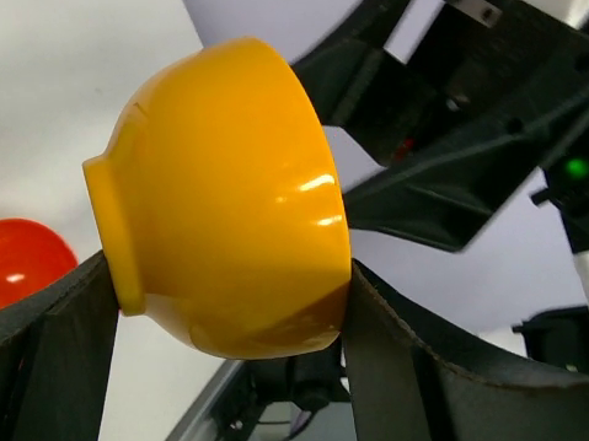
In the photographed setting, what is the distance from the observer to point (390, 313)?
0.324 ft

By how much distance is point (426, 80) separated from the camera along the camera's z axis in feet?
0.828

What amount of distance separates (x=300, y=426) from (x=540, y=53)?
1.885ft

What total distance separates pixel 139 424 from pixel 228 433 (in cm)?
13.5

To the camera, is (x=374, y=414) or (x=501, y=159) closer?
(x=374, y=414)

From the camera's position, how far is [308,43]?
0.737 m

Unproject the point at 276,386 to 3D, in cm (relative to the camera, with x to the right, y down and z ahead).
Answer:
(-2.5, 21.5, 62.8)

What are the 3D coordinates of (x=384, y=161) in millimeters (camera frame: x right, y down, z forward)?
(48, -32, 267)

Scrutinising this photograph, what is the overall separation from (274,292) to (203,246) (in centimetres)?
2.2

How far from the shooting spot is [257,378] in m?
0.639

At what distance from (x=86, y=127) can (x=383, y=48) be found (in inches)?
14.90

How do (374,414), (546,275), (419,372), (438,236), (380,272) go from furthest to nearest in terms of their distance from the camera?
1. (380,272)
2. (546,275)
3. (438,236)
4. (374,414)
5. (419,372)

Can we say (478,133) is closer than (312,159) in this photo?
No

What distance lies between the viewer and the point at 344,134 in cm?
77.7

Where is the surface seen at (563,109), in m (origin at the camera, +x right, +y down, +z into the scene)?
(0.101, -0.042, 0.188)

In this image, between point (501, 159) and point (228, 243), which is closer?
point (228, 243)

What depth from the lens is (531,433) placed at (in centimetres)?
5.3

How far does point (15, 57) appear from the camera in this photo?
0.453m

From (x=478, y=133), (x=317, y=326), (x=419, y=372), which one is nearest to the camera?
(x=419, y=372)

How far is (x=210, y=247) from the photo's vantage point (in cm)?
11.8

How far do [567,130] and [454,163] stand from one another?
0.148ft

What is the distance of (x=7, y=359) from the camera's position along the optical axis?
71 millimetres

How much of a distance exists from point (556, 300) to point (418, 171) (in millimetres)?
704
